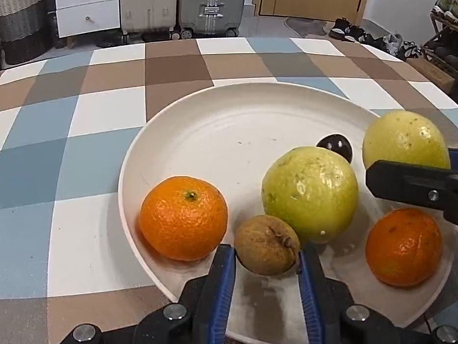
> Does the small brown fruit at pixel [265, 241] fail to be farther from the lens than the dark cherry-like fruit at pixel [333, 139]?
yes
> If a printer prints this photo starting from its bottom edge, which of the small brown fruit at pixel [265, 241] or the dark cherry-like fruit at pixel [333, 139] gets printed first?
the small brown fruit
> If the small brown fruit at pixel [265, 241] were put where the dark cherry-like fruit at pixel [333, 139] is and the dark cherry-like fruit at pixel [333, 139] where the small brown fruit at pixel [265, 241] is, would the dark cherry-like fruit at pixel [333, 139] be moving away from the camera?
no
